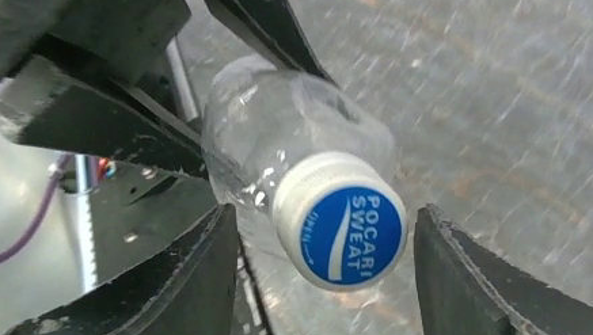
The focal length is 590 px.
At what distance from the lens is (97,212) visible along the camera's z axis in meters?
0.485

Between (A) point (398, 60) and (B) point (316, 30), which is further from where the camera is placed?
(B) point (316, 30)

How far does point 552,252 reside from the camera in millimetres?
281

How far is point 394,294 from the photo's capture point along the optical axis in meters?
0.315

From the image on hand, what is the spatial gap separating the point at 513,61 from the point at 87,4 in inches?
10.77

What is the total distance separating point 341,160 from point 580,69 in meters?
0.239

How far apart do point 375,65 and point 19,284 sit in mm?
336

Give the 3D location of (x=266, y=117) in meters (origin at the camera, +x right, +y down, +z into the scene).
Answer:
(-0.009, -0.015, 0.179)

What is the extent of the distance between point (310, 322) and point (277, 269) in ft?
0.144

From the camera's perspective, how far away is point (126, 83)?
0.696 ft

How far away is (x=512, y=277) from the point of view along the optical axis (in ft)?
0.309

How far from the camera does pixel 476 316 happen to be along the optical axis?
81mm

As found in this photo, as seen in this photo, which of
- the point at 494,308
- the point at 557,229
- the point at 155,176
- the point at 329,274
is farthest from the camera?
the point at 155,176

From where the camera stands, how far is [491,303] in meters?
0.083

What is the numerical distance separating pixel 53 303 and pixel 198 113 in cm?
18.2

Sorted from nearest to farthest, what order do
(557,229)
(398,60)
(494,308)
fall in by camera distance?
(494,308) < (557,229) < (398,60)

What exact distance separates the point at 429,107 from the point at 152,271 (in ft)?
0.962

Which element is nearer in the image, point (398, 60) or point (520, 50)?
point (520, 50)

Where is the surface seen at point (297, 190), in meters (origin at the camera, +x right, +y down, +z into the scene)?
(0.001, 0.005, 0.141)

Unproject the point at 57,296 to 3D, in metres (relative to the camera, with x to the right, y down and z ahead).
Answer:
(-0.180, 0.097, 0.457)

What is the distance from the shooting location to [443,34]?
1.286 ft

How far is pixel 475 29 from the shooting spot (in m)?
0.379

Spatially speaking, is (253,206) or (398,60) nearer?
(253,206)
